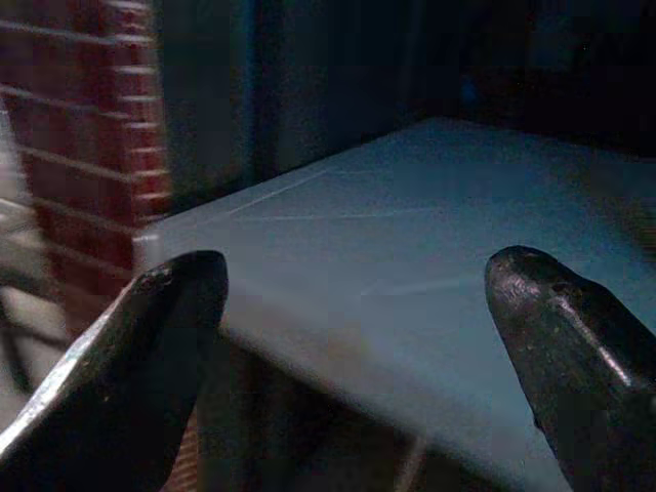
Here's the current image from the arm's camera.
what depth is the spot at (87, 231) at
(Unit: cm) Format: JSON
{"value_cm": 35.8}
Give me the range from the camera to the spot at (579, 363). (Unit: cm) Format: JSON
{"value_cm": 6.8}
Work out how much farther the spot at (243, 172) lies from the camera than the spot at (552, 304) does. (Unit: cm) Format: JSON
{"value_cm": 28.5}
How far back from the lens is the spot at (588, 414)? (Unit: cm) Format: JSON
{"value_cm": 6.7}
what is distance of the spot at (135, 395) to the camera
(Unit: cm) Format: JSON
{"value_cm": 6.2}
